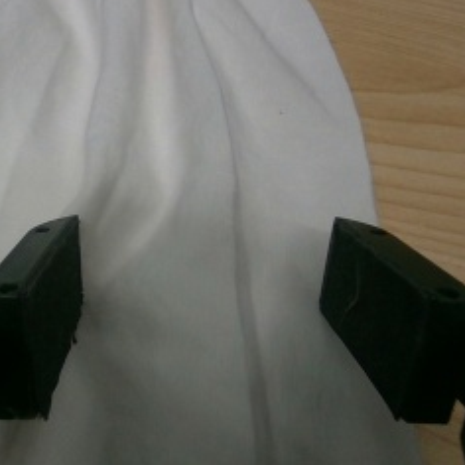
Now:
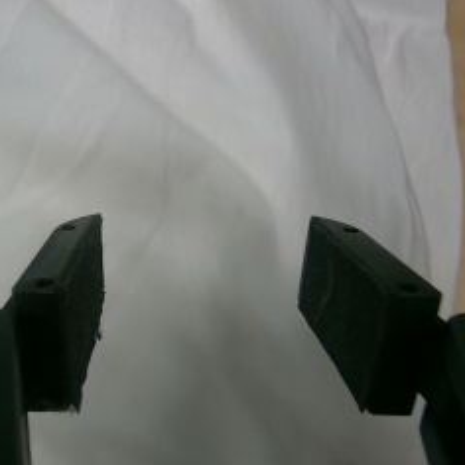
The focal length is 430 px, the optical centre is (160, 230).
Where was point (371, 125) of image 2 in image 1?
out of view
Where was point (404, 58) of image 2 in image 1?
out of view
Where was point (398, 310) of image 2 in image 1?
on the gripper
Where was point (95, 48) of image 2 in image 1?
out of view
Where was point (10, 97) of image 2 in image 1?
out of view
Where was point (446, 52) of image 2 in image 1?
out of view
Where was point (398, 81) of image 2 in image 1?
out of view
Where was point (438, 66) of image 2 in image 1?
out of view
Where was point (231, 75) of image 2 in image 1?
out of view
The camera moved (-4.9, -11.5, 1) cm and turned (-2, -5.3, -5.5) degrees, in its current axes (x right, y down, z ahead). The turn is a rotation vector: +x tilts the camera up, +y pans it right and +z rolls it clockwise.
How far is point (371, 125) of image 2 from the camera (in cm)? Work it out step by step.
Same point in image 1: out of view, so can't triangulate
Depth by eye ≈ 18.6 cm
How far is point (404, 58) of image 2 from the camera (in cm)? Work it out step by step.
Same point in image 1: out of view, so can't triangulate
Depth by eye ≈ 20.3 cm
